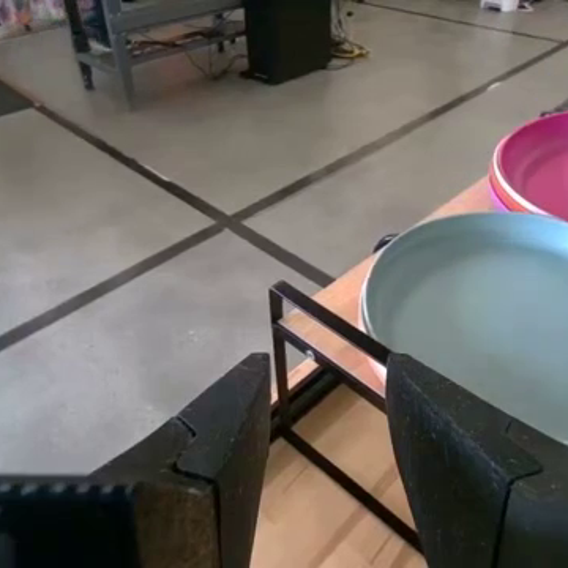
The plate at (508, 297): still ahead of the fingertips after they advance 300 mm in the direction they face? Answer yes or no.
no
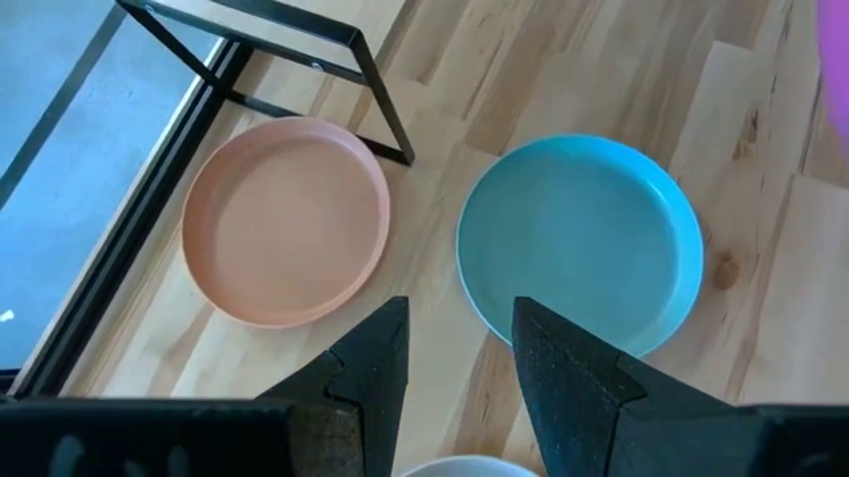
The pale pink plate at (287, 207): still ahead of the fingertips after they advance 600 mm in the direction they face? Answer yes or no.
no
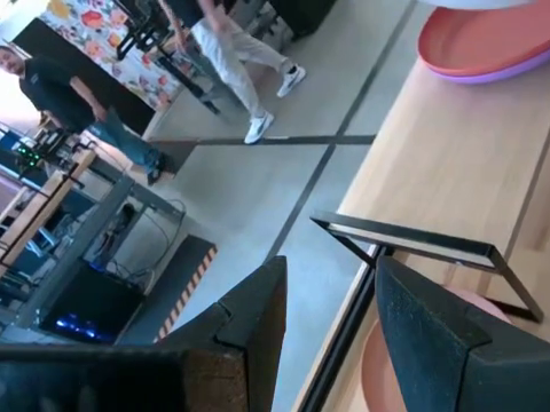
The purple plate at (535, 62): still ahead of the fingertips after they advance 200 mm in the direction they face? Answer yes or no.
yes
